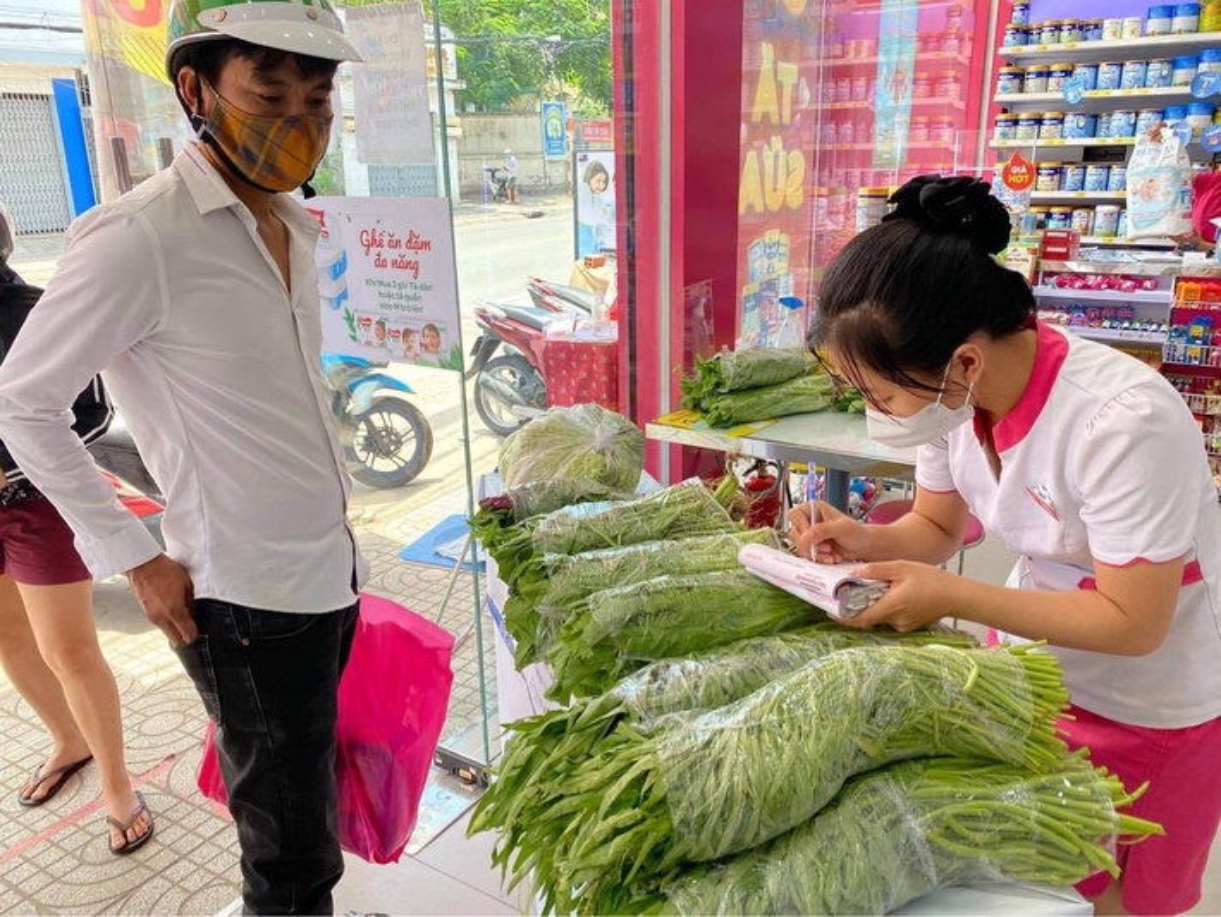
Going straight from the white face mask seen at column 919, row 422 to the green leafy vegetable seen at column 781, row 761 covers 43 centimetres.
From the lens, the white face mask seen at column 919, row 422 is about 121 centimetres away.
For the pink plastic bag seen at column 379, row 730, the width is 33 centimetres.
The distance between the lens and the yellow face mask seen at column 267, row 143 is 135 centimetres.
